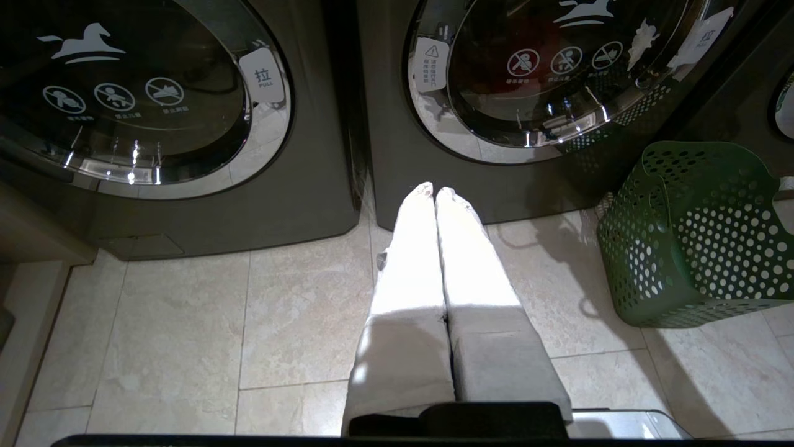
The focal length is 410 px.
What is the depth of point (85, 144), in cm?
72.0
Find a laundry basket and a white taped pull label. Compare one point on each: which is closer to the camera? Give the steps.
Laundry basket: pixel (696, 241), depth ~ 103.5 cm
White taped pull label: pixel (257, 63), depth ~ 62.2 cm
Compare the depths: 62.2 < 103.5
Closer: white taped pull label
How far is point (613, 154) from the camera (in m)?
0.95
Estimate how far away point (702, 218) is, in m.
1.02
